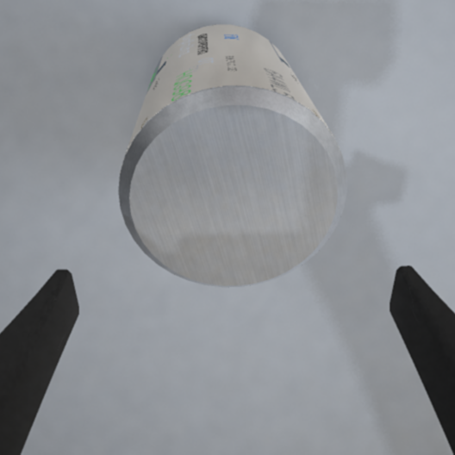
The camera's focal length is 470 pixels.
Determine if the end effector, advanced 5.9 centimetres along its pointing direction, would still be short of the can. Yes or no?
No.
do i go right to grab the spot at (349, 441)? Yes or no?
Yes.
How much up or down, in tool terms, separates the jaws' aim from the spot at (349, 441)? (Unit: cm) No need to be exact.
Down: 30 centimetres.
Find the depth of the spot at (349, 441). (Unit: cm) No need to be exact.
About 40 centimetres.
